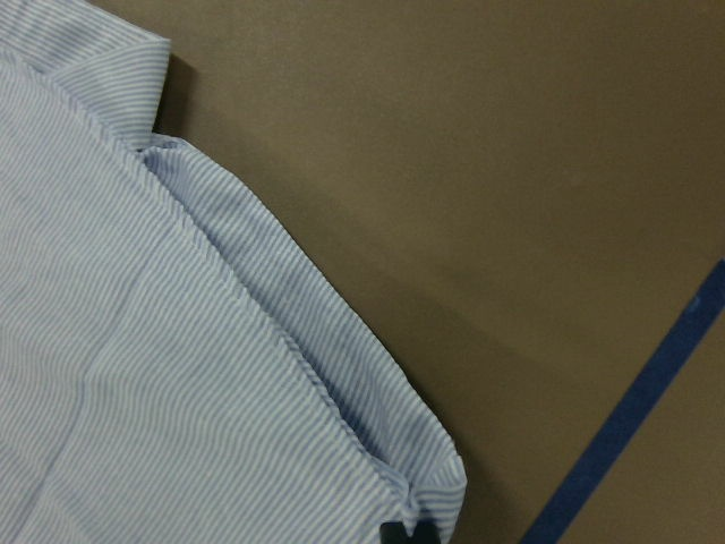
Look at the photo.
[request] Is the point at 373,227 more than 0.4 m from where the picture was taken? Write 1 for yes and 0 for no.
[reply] 0
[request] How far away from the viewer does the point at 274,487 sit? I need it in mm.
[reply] Looks like 166 mm.
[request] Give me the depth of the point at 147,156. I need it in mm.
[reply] Around 208 mm.
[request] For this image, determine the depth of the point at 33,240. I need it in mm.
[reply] Approximately 214 mm.
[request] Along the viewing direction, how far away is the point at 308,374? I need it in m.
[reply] It's about 0.170 m away.
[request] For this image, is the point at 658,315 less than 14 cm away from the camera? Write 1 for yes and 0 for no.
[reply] 0
